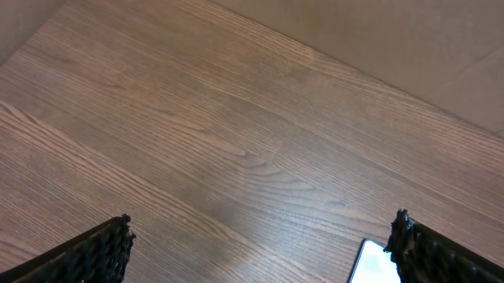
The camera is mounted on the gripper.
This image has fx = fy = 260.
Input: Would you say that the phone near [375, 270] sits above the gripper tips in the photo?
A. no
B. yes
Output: A.
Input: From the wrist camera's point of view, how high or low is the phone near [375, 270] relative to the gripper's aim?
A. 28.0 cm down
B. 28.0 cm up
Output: A.
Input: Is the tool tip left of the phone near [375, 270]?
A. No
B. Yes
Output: B.
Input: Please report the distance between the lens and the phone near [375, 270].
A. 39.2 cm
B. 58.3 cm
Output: A.
